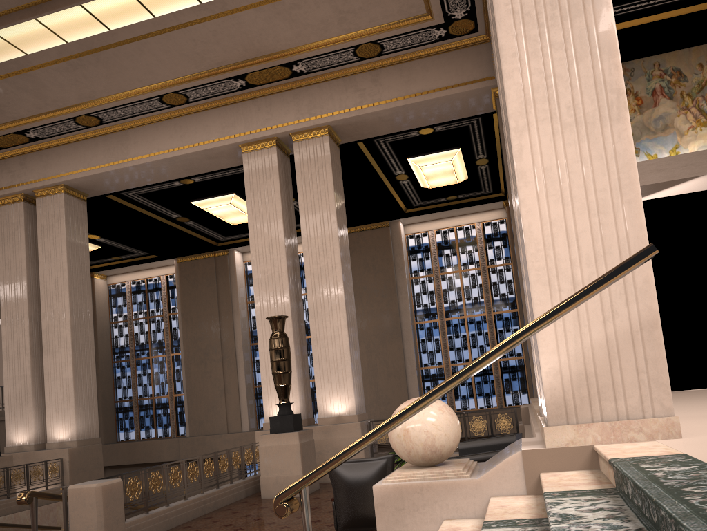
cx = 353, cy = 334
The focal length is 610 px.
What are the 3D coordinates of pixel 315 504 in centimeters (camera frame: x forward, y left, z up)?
(828, 52, -230)

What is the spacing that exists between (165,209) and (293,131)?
17.6 ft

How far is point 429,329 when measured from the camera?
700 inches

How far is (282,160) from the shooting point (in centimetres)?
1163

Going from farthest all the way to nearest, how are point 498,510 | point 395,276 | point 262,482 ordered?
1. point 395,276
2. point 262,482
3. point 498,510

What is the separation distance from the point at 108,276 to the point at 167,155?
10278mm

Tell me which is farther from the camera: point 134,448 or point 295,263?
point 134,448

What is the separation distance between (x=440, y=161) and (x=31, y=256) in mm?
9029

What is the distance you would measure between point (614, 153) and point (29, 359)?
1222 centimetres

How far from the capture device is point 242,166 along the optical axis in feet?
41.4

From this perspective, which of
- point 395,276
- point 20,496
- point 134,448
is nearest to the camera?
point 20,496

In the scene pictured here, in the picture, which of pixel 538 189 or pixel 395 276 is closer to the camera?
pixel 538 189

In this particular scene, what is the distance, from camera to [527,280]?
163 inches

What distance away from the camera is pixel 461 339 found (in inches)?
689

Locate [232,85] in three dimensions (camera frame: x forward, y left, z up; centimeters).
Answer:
(1108, 221, 455)

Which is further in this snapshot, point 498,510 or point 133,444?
point 133,444

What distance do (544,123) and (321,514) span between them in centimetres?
534

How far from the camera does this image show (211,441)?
1830cm

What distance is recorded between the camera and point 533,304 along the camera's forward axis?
373 centimetres

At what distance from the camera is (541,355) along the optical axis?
3696mm

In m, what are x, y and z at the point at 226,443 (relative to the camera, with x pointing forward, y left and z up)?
(18.17, 3.81, -3.23)

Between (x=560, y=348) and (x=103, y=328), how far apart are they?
1926cm

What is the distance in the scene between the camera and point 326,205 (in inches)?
435
